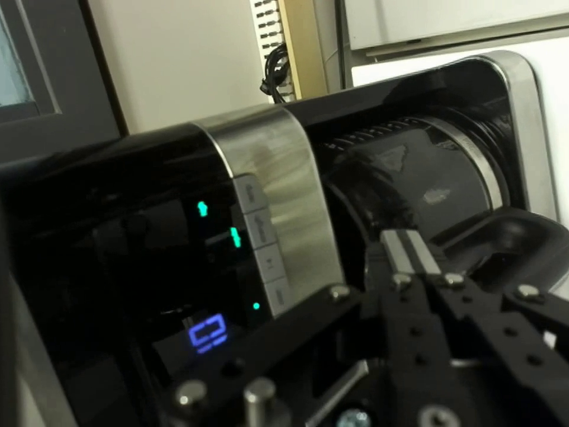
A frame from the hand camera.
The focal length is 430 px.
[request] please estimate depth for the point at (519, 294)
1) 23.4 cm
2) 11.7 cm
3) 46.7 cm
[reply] 2)
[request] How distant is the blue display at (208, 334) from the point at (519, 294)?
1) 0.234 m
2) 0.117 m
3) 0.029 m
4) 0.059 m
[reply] 2)
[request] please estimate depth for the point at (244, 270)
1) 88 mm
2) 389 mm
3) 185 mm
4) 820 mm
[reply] 3)
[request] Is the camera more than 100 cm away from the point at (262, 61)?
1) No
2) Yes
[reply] 1)
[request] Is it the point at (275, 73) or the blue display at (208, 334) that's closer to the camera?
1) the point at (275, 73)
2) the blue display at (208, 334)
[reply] 2)
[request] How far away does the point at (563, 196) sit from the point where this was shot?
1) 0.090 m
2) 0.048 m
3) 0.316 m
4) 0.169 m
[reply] 3)
